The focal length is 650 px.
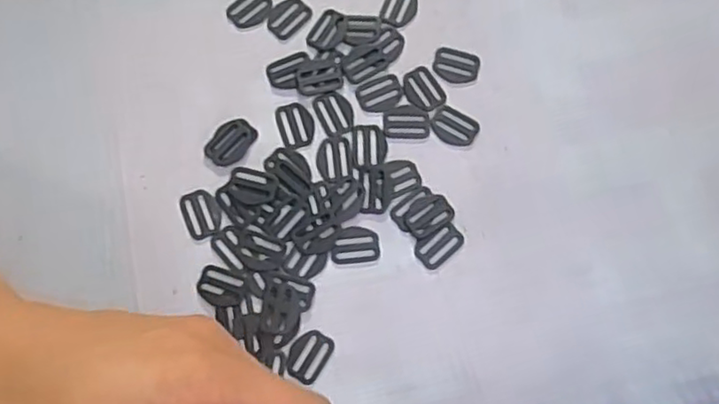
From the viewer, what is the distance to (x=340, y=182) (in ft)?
1.440

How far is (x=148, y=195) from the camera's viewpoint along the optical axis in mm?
435

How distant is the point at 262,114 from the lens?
44.8 centimetres

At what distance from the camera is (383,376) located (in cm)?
41.7

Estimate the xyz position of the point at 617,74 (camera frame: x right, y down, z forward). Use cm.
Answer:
(18.5, -9.1, 46.7)

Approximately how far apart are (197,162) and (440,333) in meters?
0.198

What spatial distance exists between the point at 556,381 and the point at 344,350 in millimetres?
137

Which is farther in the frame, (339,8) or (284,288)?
(339,8)

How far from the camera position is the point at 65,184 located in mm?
431

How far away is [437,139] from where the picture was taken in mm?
449

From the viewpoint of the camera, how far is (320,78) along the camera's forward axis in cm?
45.3

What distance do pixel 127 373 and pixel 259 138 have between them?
27.5 centimetres

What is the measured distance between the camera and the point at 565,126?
0.456 metres

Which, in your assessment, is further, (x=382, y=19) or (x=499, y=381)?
(x=382, y=19)

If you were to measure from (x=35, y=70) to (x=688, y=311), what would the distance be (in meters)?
0.470

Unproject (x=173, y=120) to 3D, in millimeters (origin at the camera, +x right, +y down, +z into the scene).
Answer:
(-128, -55, 443)

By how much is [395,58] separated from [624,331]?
9.43 inches

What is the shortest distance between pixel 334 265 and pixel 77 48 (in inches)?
9.34

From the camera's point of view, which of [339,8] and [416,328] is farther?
[339,8]

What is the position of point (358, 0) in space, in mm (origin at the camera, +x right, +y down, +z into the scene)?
(-1, -145, 466)

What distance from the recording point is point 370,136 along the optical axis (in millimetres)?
450
